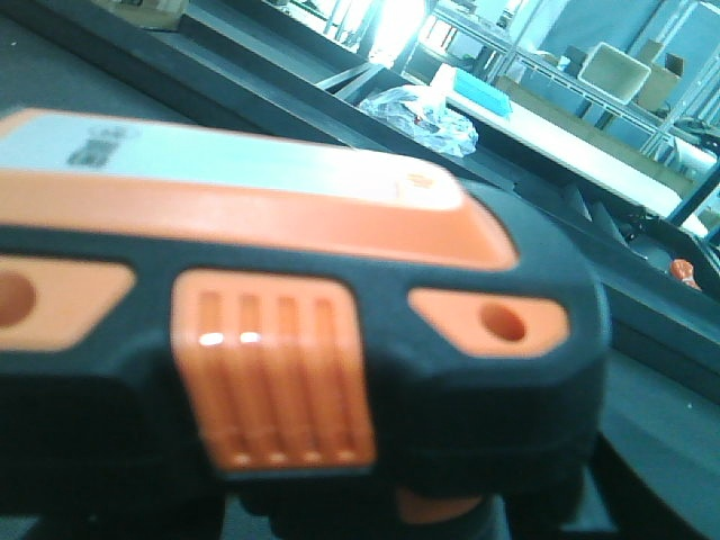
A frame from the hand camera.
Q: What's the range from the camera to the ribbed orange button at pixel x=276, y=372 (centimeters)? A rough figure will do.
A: That's 6 centimeters.
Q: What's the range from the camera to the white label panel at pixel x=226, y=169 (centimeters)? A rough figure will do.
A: That's 8 centimeters.
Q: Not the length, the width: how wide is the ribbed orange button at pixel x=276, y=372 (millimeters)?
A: About 19 millimeters.
